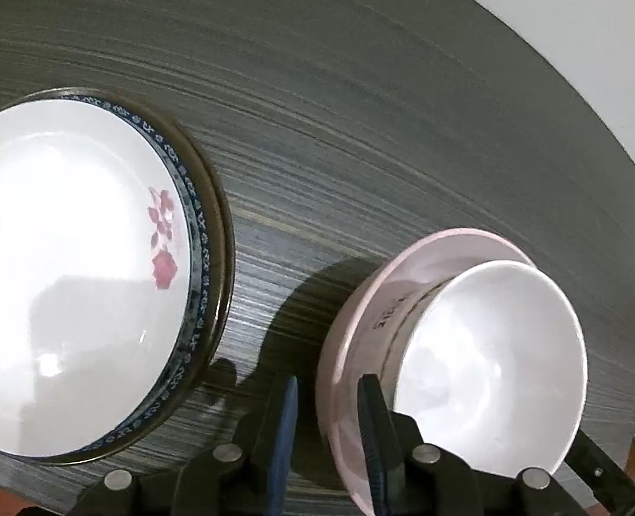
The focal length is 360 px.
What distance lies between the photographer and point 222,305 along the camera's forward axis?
16.4 centimetres

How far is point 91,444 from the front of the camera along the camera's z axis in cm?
13.0

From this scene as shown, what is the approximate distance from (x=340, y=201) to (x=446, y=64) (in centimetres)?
17.9

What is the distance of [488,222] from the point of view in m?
0.25

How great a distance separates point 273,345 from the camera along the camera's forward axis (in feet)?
0.59

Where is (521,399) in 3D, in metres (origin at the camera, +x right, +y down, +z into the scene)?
(0.104, 0.071, 0.156)

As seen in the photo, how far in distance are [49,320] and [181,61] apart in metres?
0.16

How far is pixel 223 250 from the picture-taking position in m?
0.17

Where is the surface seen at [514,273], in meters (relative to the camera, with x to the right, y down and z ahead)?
(0.082, 0.005, 0.136)

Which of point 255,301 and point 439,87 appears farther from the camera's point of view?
point 439,87

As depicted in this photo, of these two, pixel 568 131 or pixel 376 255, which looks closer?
pixel 376 255

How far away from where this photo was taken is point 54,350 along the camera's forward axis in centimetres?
13.3

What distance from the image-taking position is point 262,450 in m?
0.08

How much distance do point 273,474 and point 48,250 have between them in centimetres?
14.2

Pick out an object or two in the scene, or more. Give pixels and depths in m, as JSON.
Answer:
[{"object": "blue-patterned plate", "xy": [200, 257], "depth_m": 0.162}, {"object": "pink bowl", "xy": [362, 304], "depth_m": 0.131}, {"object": "white bowl", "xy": [494, 369], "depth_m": 0.160}]

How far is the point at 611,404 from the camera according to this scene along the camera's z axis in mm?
308

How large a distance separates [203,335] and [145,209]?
64mm
